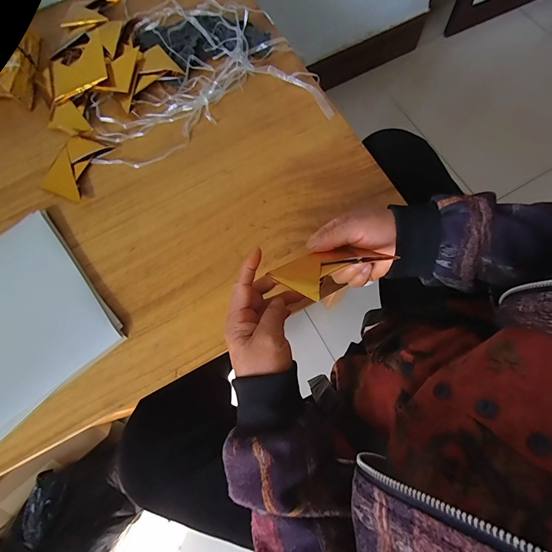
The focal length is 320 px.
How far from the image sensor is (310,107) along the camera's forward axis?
45.6 cm

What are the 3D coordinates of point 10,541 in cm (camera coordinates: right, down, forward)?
(-50.0, 49.8, 59.4)

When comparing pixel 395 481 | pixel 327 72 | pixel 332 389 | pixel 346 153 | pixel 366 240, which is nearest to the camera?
pixel 395 481

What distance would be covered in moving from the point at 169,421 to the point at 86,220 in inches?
11.63

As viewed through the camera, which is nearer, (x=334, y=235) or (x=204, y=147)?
(x=334, y=235)

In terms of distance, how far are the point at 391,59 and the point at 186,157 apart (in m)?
0.999

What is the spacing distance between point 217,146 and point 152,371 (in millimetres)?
310

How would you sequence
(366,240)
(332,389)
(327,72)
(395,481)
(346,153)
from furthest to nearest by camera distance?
1. (327,72)
2. (346,153)
3. (332,389)
4. (366,240)
5. (395,481)

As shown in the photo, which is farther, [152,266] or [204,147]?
[204,147]

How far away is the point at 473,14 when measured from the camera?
1036mm

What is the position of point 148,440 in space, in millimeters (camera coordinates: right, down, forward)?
(-166, 214, 411)

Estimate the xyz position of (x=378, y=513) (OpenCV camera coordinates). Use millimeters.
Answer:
(59, 137, 183)

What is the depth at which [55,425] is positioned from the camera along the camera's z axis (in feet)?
1.179

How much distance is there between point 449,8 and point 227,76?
955 mm

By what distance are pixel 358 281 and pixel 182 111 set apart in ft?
1.143

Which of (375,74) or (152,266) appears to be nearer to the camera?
(152,266)

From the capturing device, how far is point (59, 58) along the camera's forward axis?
0.476m

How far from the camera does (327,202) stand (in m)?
0.411

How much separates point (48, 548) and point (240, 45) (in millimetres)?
901

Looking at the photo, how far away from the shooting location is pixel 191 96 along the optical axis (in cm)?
45.6

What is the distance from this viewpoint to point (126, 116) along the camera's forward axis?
0.467 metres

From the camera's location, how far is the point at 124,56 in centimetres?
46.3

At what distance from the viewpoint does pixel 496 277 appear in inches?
12.05
